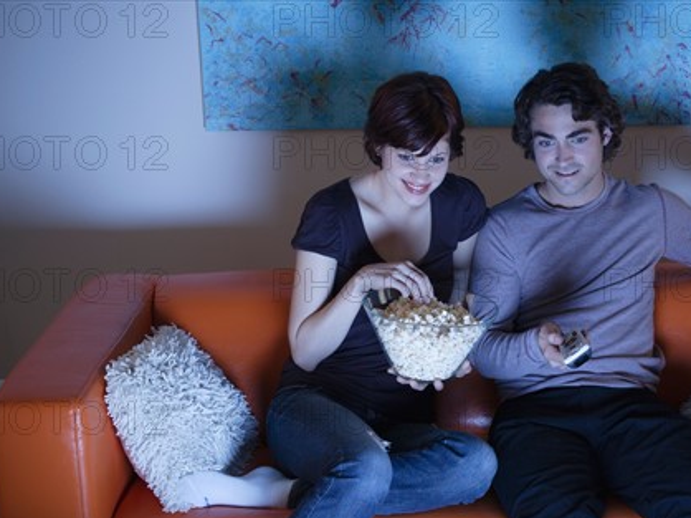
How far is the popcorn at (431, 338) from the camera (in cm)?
210.7
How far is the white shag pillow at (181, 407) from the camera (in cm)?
225.8
